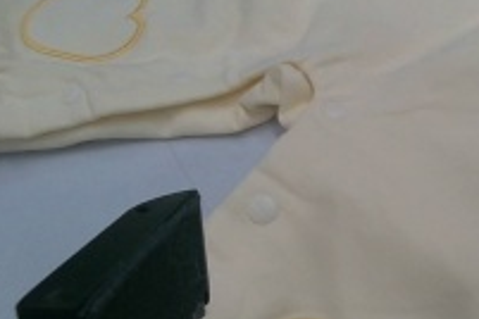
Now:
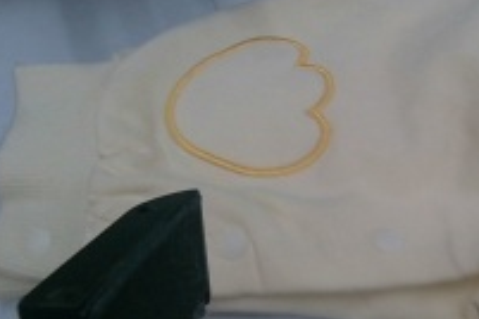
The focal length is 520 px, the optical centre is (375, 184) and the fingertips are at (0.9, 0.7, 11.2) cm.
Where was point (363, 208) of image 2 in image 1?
[166, 64]
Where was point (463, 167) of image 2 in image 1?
[237, 32]
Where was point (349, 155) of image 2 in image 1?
[157, 37]
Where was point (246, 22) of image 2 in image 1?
out of view
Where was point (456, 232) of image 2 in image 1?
[230, 67]
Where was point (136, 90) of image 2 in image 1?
out of view
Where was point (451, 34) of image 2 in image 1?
out of view
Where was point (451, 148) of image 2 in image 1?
[229, 22]
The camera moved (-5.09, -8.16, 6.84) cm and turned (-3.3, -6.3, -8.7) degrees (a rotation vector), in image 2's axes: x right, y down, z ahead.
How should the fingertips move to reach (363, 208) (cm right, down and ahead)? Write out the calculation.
Match in image 1: (166, 64)
Lens distortion: small
Without the rotation = (166, 64) rotated by (3.3, 6.3, 8.7) degrees = (249, 11)
Shift in y = 11 − 208 = -197 px
Pixels from centre = 11 − 184 = -173 px
Depth = (focal length × move down − pixels from centre × move ahead) / shift = (520 × (-8.16) − (-173) × 6.84) / (-197) = (-4243.2 − (-1183.32)) / (-197) = -3059.88 / (-197) = 15.5 cm
Right of the camera = (x − centre x) × depth / focal length = (363 − 375) × 15.5 / 520 = -0.4 cm
Down from the camera = (y − centre y) × depth / focal length = (208 − 184) × 15.5 / 520 = 0.7 cm
From the fingertips = (right, down, depth) − fingertips = (-0.4, 0.7, 15.5) − (0.9, 0.7, 11.2) = (-1.3, 0.0, 4.3) cm
Between the fingers? no
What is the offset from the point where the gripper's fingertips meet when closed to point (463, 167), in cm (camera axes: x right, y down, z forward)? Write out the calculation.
Match in image 1: (237, 32)
Lens distortion: small
Without the rotation = (237, 32) rotated by (3.3, 6.3, 8.7) degrees = (321, -12)
Shift in y = -12 − 167 = -179 px
Pixels from centre = -12 − 184 = -196 px
Depth = (focal length × move down − pixels from centre × move ahead) / shift = (520 × (-8.16) − (-196) × 6.84) / (-179) = (-4243.2 − (-1340.64)) / (-179) = -2902.56 / (-179) = 16.2 cm
Right of the camera = (x − centre x) × depth / focal length = (463 − 375) × 16.2 / 520 = 2.7 cm
Down from the camera = (y − centre y) × depth / focal length = (167 − 184) × 16.2 / 520 = -0.5 cm
From the fingertips = (right, down, depth) − fingertips = (2.7, -0.5, 16.2) − (0.9, 0.7, 11.2) = (1.8, -1.2, 5.0) cm
Between the fingers? no
